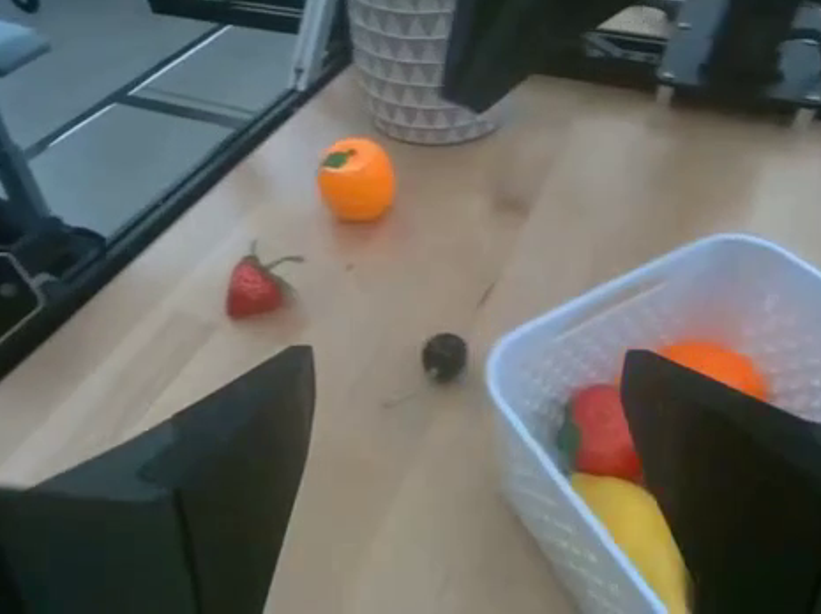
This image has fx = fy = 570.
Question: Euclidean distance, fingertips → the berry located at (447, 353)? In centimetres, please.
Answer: ~18.9 cm.

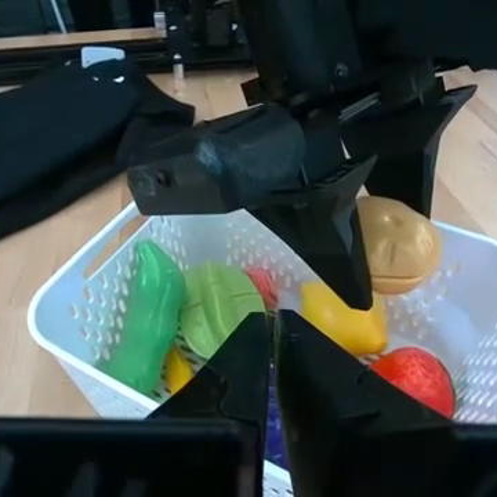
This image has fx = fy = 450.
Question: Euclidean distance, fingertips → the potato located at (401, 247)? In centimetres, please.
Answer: ~9.4 cm.

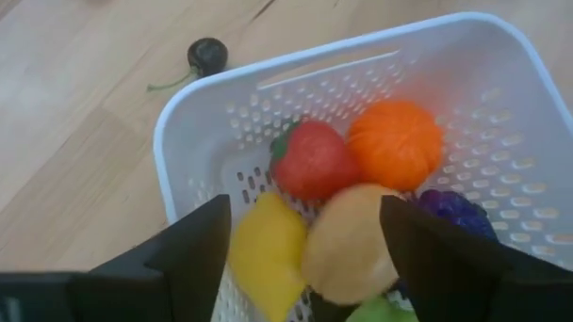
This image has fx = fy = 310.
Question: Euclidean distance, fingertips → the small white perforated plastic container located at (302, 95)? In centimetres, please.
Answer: ~5.5 cm.

